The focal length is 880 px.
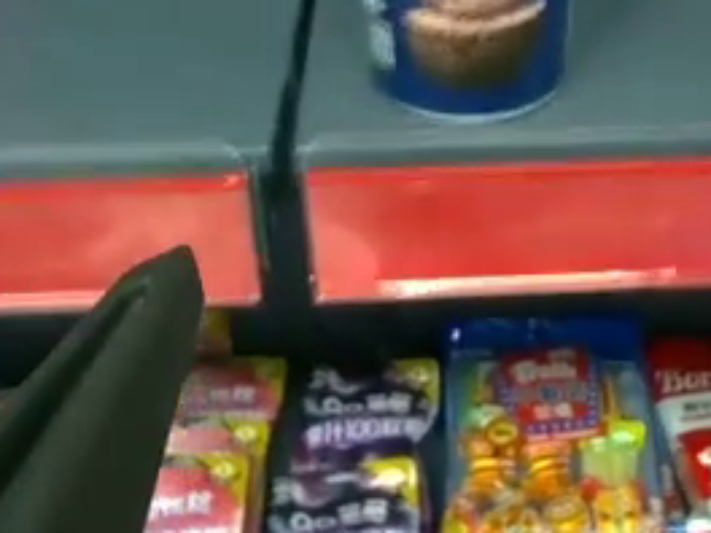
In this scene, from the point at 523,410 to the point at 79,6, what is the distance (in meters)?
0.419

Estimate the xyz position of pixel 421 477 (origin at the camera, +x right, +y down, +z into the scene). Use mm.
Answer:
(49, 156, 642)

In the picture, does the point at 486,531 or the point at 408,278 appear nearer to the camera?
the point at 408,278

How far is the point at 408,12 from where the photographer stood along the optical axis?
26.4 centimetres

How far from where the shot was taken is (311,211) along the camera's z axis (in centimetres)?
27.4

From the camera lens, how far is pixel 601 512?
0.588 metres

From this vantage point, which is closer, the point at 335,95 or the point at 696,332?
the point at 335,95

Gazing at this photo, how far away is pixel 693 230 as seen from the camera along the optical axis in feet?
0.866

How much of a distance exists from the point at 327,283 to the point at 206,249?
0.126 feet

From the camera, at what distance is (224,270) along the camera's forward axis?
283mm

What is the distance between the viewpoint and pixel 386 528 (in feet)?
2.026

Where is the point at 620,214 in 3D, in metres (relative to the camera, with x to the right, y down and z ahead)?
(0.081, -0.016, 0.265)

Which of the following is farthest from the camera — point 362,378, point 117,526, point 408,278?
point 362,378

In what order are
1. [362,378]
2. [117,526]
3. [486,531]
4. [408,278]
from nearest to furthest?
1. [117,526]
2. [408,278]
3. [486,531]
4. [362,378]

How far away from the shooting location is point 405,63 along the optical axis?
0.910 ft

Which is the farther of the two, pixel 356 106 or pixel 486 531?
pixel 486 531

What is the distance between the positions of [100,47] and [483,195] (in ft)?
0.523

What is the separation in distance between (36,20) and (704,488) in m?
0.501

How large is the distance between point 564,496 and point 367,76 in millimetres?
398

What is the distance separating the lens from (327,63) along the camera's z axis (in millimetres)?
316

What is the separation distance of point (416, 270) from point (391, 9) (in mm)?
78

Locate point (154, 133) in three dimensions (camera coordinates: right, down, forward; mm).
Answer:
(-62, -41, 293)

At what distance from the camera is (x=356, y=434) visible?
67.1cm
